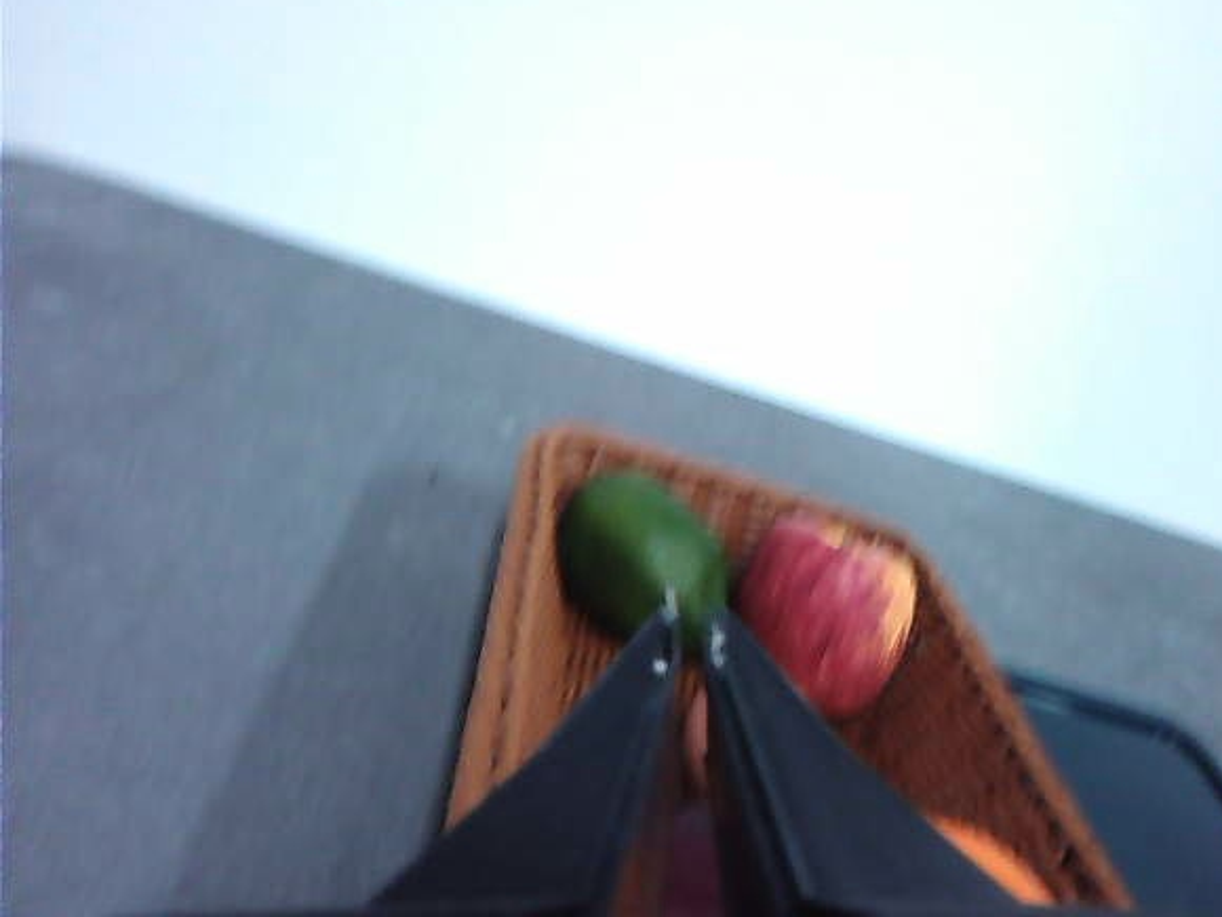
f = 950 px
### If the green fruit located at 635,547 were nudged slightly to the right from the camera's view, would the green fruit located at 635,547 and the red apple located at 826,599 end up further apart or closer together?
Closer together.

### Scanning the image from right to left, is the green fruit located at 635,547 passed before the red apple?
No.

